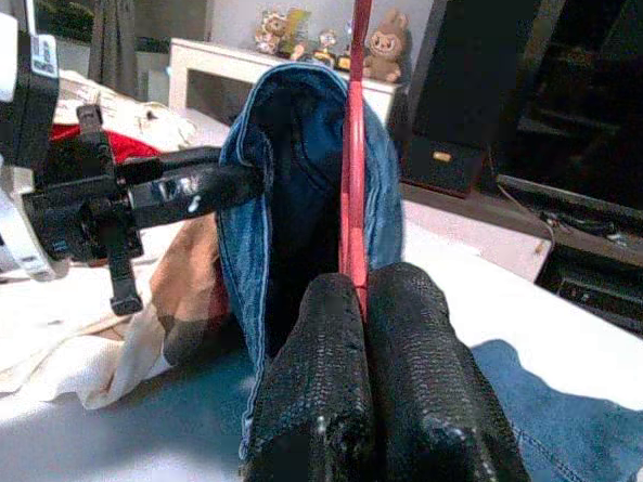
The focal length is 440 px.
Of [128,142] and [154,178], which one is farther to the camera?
[128,142]

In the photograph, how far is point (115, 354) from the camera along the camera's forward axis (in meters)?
0.34

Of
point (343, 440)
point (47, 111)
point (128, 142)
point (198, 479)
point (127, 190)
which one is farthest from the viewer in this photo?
point (128, 142)

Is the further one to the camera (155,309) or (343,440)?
(155,309)

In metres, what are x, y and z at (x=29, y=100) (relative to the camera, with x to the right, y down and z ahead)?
(-0.116, -0.056, 0.175)

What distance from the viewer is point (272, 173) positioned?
0.854 ft

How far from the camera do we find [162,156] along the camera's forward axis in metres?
0.26

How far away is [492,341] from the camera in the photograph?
47.4 centimetres

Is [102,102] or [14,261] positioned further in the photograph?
[102,102]

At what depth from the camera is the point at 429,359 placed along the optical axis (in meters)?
0.06

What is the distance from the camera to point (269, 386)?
0.07 meters

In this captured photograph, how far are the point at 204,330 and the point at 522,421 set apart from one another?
0.924ft

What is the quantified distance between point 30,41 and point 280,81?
0.10 m

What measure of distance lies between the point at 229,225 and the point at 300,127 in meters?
0.07

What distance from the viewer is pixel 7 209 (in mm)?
195

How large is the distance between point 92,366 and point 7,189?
0.19 m

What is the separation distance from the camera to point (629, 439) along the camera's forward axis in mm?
349

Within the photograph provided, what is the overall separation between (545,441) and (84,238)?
369 millimetres

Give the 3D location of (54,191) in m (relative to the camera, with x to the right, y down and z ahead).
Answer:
(-0.127, -0.024, 0.209)

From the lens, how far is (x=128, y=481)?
277mm

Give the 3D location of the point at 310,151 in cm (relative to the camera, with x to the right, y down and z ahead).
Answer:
(-0.6, -5.3, 25.6)

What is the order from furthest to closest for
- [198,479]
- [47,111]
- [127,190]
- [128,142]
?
1. [128,142]
2. [198,479]
3. [127,190]
4. [47,111]

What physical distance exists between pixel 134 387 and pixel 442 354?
0.32 m
